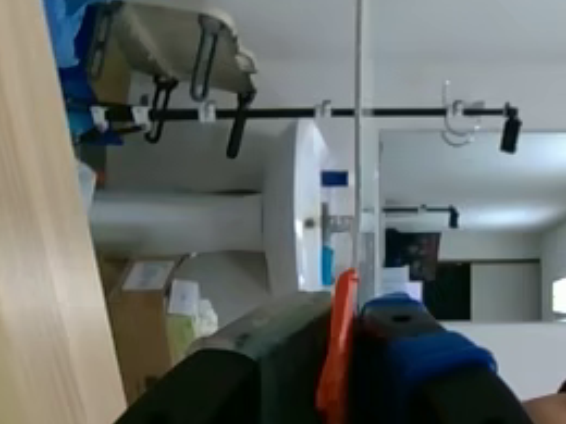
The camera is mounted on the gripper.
> The spot at 107,288 and the spot at 7,396: which of them is farther from the lens?
The spot at 107,288
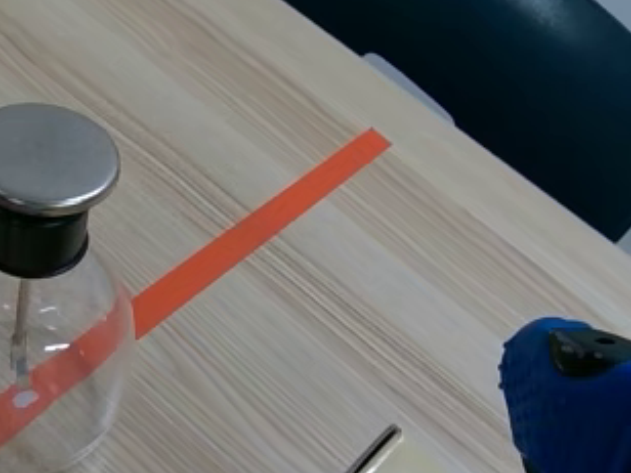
> The spot at 154,351 and the spot at 72,439: which of them is farther from the lens?
The spot at 154,351
